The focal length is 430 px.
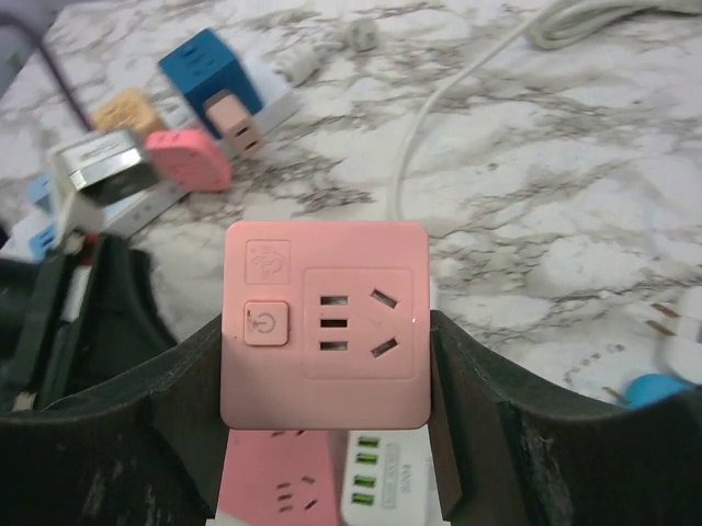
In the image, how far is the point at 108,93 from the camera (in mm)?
530

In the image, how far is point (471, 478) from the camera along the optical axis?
96mm

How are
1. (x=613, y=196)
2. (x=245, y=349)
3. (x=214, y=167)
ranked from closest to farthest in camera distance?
(x=245, y=349) → (x=613, y=196) → (x=214, y=167)

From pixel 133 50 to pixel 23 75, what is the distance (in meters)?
0.17

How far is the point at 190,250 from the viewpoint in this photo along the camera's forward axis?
1.290ft

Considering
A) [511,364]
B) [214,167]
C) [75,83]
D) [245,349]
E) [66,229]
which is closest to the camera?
[511,364]

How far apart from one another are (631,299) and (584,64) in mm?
227

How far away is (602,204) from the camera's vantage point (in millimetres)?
323

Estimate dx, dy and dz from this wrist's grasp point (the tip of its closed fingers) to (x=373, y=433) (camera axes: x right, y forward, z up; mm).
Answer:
(17, 112, -83)

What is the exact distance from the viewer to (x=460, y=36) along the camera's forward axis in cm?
43.3

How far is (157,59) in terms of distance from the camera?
0.54m

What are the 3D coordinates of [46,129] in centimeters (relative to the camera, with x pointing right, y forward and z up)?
(-38.1, 52.6, 16.9)

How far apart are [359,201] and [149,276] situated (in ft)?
0.59

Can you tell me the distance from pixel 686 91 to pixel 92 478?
0.46 meters

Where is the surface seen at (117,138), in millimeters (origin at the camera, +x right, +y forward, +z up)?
(-130, 234, 70)

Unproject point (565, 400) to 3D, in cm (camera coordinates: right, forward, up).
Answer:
(3.6, 7.3, -2.3)

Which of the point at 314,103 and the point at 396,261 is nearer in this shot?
the point at 396,261

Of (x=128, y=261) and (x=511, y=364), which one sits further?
(x=128, y=261)

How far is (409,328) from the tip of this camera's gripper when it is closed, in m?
0.04

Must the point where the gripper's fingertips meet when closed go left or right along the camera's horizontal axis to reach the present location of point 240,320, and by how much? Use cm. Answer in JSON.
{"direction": "left", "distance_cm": 2.6}

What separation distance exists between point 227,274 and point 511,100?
35.2 centimetres

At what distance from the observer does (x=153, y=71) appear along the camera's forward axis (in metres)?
0.53

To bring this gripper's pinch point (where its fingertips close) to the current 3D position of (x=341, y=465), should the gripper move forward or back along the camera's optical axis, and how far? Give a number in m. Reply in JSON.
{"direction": "forward", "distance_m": 0.110}

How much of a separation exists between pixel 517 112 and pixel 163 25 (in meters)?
0.48

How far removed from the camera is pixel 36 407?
7.92 inches

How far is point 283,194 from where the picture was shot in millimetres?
396

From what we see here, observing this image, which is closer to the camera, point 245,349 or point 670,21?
point 245,349
